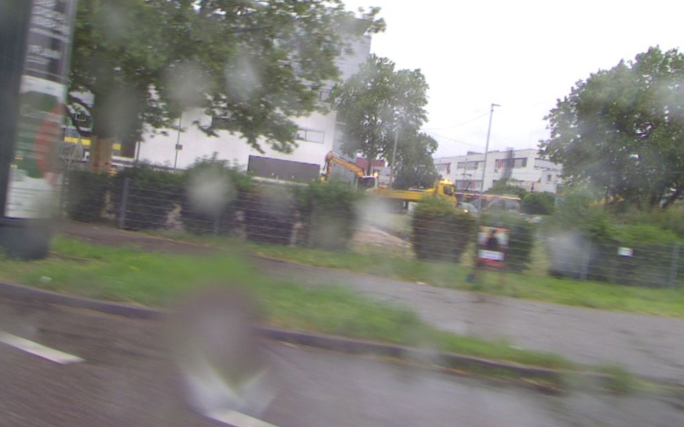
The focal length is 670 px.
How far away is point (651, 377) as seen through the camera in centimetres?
814

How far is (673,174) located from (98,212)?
65131 mm

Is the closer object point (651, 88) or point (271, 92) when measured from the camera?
point (271, 92)

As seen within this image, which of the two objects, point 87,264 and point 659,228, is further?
point 659,228

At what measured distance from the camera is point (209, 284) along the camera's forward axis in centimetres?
866

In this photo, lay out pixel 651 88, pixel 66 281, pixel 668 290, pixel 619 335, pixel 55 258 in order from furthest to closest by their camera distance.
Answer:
pixel 651 88
pixel 668 290
pixel 619 335
pixel 55 258
pixel 66 281

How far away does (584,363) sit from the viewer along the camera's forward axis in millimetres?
8263

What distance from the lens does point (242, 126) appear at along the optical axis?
21398 millimetres

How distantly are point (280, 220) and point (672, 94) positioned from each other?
65.2 meters

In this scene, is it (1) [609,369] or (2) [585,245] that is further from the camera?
(2) [585,245]

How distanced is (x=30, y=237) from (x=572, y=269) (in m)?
14.8

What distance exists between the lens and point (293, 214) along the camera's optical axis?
701 inches

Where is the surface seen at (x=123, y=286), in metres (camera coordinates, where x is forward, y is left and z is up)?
(7.58, 2.54, -0.81)

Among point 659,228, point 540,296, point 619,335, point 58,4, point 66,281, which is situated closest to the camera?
point 66,281

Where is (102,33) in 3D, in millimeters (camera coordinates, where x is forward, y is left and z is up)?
(14439, 5354, 3868)

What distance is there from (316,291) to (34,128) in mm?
4366

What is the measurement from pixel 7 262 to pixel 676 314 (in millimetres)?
12405

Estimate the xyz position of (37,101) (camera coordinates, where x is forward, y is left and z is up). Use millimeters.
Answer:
(8713, 4131, 1458)

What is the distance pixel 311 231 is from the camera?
1790 centimetres

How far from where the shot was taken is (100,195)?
18.2 m

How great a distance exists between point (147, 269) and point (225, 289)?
142 cm

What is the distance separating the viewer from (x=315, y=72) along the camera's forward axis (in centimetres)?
2352

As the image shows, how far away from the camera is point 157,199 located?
1730 centimetres
